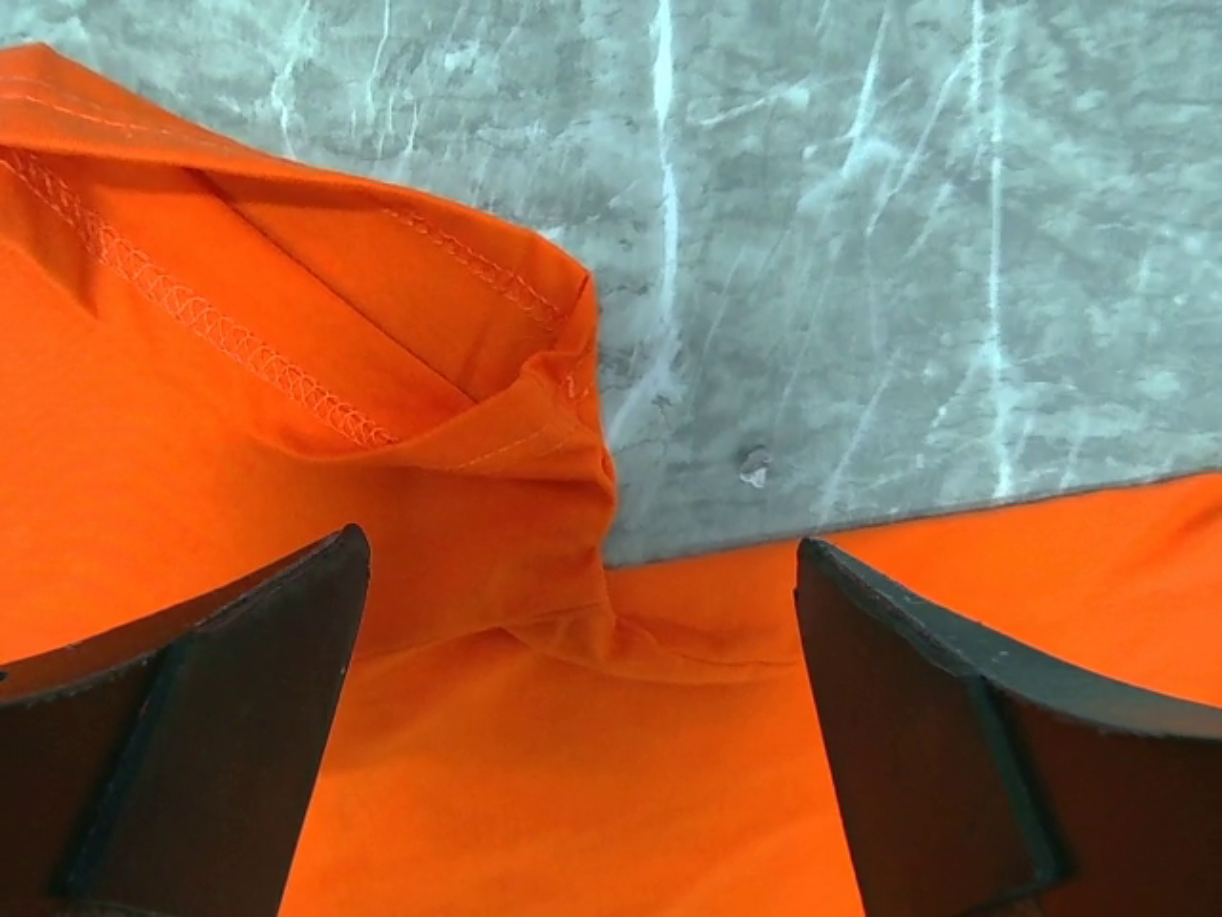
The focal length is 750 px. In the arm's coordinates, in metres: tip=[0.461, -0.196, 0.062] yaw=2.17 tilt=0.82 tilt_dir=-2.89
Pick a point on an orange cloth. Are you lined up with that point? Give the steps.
Orange cloth: at (260, 352)
Going straight down, the gripper lands at: (532, 516)
Offset right in the picture ~ -0.061 m
Offset up in the picture ~ 0.040 m
Picture right, in the arm's axes = (cos(yaw), sin(yaw)) = (cos(2.17), sin(2.17)) = (-0.564, 0.826)
Picture up, in the arm's axes = (-sin(yaw), cos(yaw)) = (-0.826, -0.564)
Move = offset right * picture right + offset up * picture up = -0.061 * (-0.564, 0.826) + 0.040 * (-0.826, -0.564) = (0.001, -0.073) m
Target = tip + move = (0.461, -0.196) + (0.001, -0.073) = (0.462, -0.269) m
Distance to move = sqrt(0.001**2 + (-0.073)**2) = 0.073 m
Lined up (within 0.02 m)? 0.073 >= 0.02, so no
